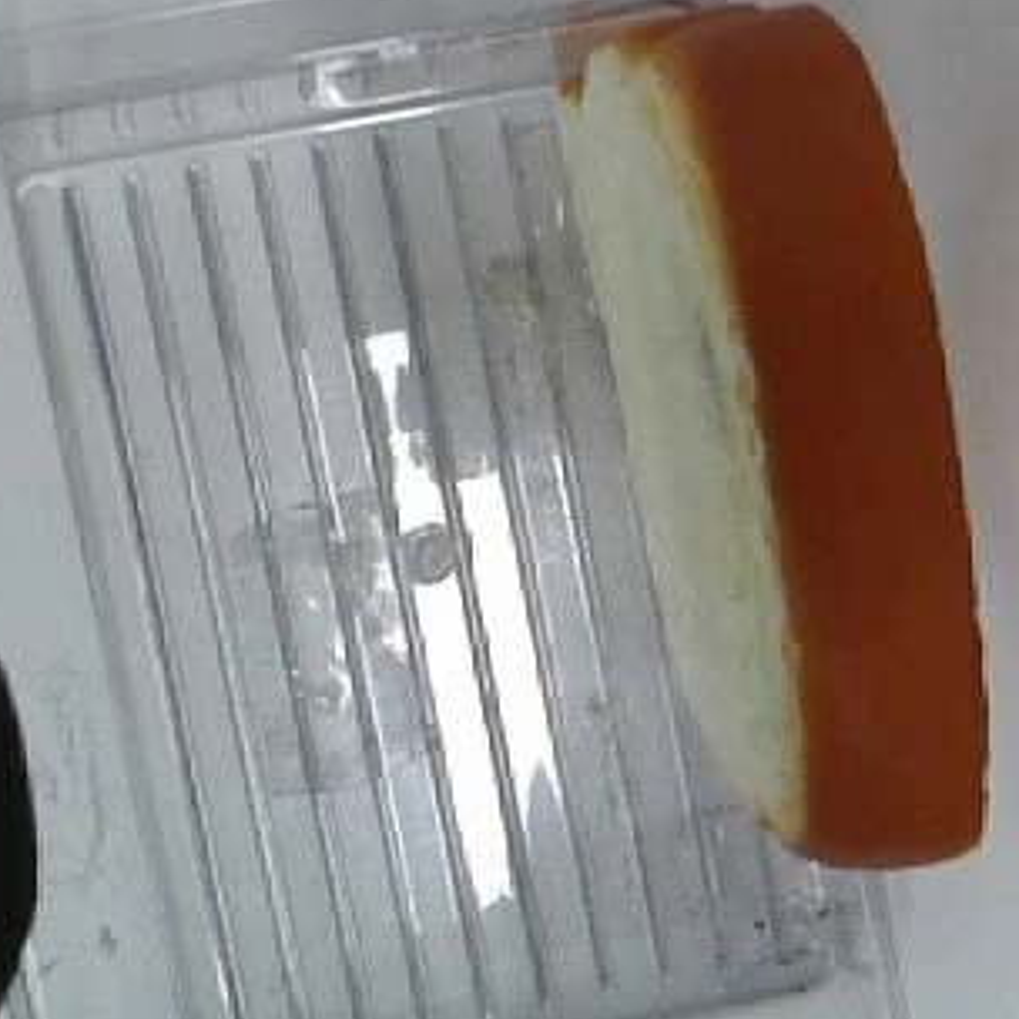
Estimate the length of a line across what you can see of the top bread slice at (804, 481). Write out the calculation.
Actual span ≈ 9.3 cm
Opposite edges: (701, 11), (888, 865)
Span in pixels = √((888 - 701)² + (865 - 11)²) = 874 px
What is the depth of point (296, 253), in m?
0.291
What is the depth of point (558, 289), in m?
0.293
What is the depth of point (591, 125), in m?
0.240
